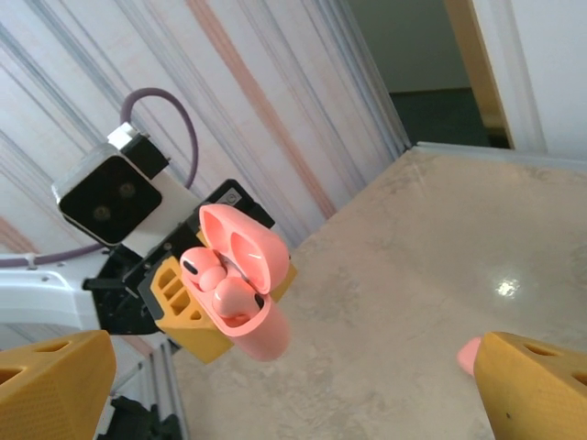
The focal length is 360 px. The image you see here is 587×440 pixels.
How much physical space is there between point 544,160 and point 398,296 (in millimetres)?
339

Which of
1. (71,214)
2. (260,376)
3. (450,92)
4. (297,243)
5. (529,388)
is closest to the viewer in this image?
(529,388)

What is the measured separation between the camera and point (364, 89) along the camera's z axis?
0.840 metres

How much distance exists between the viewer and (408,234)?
64.0 cm

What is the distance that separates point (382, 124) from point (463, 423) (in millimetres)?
679

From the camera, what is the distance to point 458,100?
2.780m

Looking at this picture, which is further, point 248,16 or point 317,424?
point 248,16

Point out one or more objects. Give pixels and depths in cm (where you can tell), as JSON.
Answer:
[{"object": "charging case", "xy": [257, 335], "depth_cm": 12.9}, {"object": "earbuds", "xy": [219, 284]}]

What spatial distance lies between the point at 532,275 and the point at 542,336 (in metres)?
0.090

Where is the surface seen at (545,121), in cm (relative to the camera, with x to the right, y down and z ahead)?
(46.4, -17.6, 65.4)

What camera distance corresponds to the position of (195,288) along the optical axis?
157 mm

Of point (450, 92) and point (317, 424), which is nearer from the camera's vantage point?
point (317, 424)

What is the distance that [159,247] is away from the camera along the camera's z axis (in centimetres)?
21.5

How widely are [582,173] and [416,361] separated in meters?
0.379

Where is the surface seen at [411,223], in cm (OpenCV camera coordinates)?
(21.9, 1.0, 65.9)

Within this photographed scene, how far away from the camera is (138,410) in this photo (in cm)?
48.3

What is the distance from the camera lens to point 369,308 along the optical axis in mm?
559

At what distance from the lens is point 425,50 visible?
2.858 m
